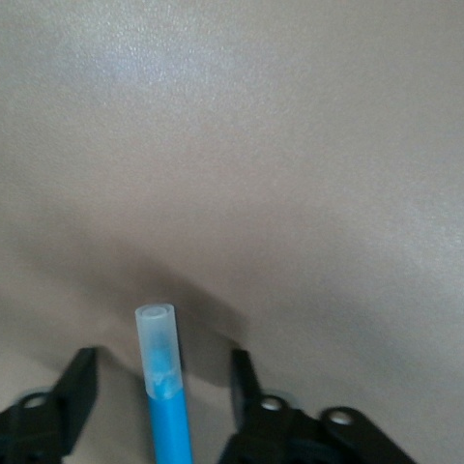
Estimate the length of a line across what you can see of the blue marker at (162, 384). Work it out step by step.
Physical size ~ 1.6 cm
Endpoints: (145, 387), (183, 382)
Apparent size = sqrt((183 - 145)**2 + (387 - 382)**2) = 38 px
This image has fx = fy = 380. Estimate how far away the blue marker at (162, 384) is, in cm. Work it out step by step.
Depth = focal length * physical size / apparent size = 380 * 1.6 / 38 = 16.0 cm
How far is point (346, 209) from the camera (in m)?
0.142
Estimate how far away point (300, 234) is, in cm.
14.5
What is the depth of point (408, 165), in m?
0.138
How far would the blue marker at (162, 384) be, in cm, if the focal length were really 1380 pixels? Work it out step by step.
Depth = focal length * physical size / apparent size = 1380 * 1.6 / 38 = 58.1 cm
